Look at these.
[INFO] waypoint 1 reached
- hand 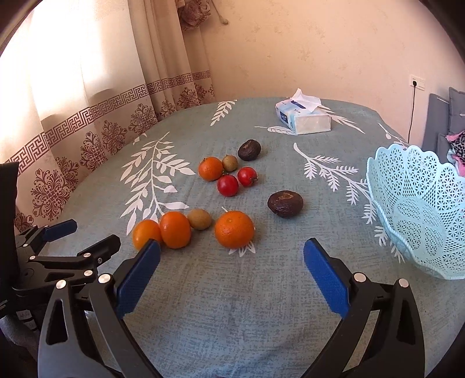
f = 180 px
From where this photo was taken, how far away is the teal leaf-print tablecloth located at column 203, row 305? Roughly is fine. 5 inches
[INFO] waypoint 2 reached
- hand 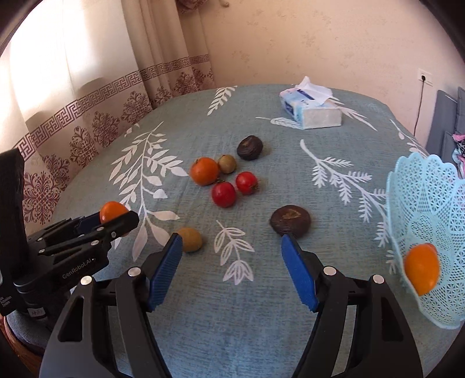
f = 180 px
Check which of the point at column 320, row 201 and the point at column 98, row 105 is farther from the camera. The point at column 98, row 105
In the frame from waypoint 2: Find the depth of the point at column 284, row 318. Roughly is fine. 4 inches
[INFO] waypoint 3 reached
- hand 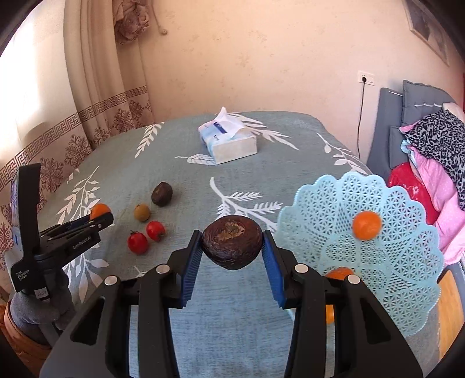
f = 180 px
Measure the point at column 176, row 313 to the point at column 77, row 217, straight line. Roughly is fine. 12 inches
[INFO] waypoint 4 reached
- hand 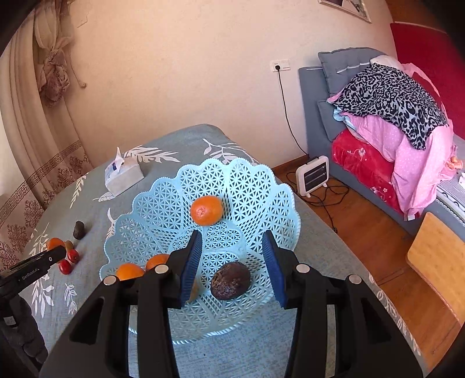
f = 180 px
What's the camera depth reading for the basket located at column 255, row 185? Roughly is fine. 8 inches
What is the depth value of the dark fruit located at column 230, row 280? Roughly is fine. 5 inches
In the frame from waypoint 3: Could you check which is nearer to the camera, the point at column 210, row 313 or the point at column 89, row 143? The point at column 210, row 313
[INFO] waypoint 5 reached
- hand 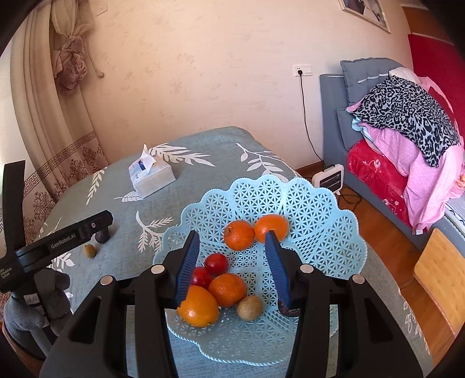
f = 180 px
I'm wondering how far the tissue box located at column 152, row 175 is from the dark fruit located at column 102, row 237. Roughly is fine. 7 inches
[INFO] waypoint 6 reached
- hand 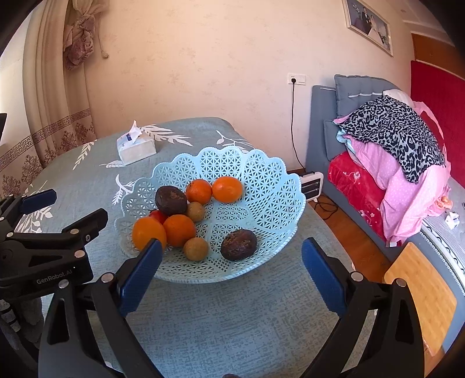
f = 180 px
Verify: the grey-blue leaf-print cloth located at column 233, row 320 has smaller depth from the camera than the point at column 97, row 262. Yes
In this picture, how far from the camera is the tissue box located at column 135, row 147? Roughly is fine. 15 inches
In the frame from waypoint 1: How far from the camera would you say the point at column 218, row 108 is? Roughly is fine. 21 inches
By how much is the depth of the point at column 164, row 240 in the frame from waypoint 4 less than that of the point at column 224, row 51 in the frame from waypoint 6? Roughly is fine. 28 inches
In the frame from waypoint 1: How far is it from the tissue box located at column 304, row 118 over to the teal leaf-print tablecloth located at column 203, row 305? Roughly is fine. 14 inches
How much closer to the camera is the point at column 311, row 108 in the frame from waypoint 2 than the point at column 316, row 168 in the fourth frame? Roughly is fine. 36 inches
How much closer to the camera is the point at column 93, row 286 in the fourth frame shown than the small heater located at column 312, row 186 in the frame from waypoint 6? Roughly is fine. 43 inches
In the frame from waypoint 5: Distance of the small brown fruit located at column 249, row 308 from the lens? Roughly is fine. 6 inches
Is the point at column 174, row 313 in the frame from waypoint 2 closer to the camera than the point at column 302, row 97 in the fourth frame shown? Yes
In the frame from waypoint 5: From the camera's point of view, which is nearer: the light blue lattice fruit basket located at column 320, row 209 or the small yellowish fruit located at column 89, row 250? The light blue lattice fruit basket
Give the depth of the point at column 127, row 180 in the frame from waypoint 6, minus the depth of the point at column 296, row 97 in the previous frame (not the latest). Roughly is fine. -33 inches
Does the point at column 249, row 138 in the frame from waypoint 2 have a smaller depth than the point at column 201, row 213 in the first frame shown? No
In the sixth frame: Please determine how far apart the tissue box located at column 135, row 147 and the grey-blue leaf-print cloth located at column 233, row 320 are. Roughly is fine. 16 inches
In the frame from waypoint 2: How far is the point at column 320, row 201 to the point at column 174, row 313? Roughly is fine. 8 inches
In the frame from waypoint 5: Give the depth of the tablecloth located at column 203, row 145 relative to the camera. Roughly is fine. 20 inches
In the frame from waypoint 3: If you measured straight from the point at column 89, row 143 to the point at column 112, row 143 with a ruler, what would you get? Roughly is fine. 6 inches
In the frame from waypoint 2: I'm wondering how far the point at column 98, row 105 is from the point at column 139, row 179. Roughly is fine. 16 inches
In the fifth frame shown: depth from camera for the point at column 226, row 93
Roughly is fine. 41 inches
